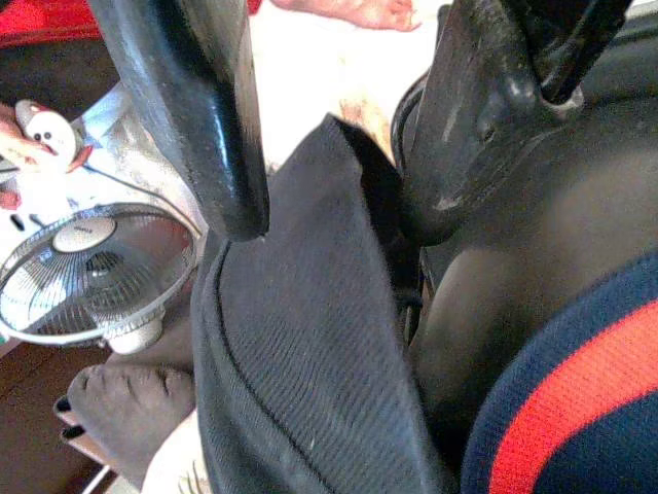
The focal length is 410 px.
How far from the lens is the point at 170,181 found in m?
1.118

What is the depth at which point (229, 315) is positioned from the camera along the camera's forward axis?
0.122 m

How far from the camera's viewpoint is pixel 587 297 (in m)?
0.062

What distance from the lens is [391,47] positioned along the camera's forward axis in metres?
0.706

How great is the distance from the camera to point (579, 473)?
65 mm

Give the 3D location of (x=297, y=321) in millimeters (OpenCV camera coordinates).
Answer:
(-7, 16, 98)

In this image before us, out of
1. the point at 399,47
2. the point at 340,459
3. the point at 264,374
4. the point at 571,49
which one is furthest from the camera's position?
the point at 399,47

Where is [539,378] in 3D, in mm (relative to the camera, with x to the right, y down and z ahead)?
(33, 20, 65)

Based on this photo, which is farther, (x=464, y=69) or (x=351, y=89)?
(x=351, y=89)

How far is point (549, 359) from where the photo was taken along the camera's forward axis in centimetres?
6.4

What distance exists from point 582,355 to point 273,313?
0.224 ft

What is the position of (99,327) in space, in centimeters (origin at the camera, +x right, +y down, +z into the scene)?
(-38.7, 12.9, 69.3)

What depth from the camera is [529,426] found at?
66 mm

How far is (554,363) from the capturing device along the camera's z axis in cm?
6.4

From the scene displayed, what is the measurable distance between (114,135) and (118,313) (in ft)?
2.036

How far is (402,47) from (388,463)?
29.23 inches

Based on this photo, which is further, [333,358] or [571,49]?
[333,358]

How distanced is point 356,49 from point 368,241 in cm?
73.8

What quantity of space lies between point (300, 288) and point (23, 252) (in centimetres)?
87.1

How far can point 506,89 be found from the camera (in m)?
0.058

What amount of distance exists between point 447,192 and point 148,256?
2.646 ft

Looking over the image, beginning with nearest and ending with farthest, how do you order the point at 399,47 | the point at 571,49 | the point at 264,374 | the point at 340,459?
the point at 571,49 < the point at 340,459 < the point at 264,374 < the point at 399,47

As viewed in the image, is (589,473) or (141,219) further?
(141,219)
